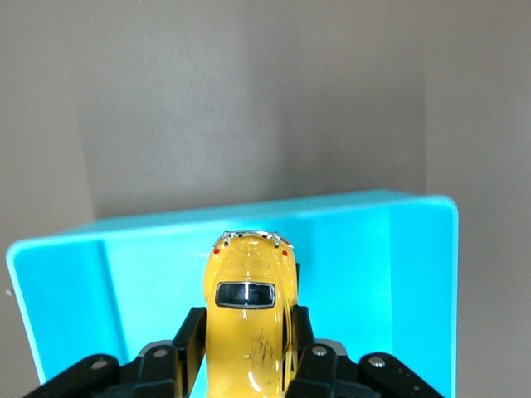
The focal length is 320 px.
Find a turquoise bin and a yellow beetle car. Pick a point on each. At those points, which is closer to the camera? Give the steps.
Turquoise bin: at (111, 285), depth ~ 32.6 cm
Yellow beetle car: at (250, 283), depth ~ 13.8 cm
Comparison: 13.8 < 32.6
Answer: yellow beetle car
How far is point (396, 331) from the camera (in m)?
0.347
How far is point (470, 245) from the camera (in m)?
0.340
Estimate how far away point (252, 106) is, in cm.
30.3
